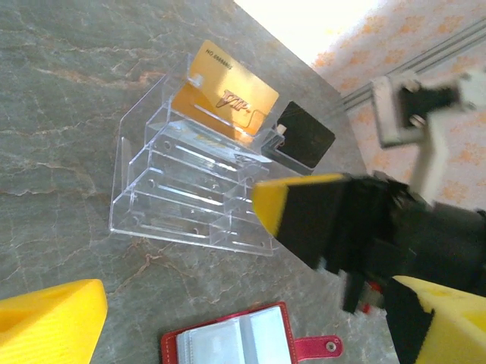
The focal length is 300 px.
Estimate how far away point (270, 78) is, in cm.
54.1
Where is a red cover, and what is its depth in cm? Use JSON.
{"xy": [306, 348], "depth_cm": 32.3}
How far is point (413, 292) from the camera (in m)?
0.077
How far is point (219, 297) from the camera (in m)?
0.276
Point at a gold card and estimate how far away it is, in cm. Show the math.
Position in the image: (230, 92)
Edge pixels: (208, 125), (242, 66)
Span in the image = sqrt((242 - 208)^2 + (125 - 66)^2) = 68 px
Real span: about 5.3 cm
Depth = focal length * real span / span in the image = 300 * 5.3 / 68 = 23.4 cm
